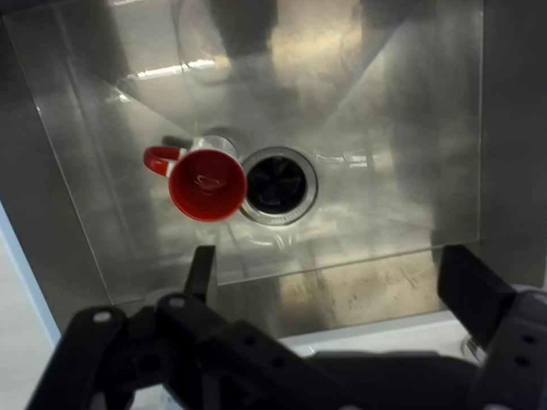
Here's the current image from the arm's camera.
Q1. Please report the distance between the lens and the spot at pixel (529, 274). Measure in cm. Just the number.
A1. 53.3

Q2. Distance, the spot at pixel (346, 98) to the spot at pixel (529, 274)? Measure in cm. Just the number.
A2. 31.7

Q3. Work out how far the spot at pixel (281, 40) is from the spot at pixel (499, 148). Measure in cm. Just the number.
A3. 31.4

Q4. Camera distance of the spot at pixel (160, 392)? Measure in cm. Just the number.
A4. 49.9

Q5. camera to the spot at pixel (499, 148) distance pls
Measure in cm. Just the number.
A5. 55.8

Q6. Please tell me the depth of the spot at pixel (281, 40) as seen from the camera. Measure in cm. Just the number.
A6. 52.7

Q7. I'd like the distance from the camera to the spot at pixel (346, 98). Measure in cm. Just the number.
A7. 56.0

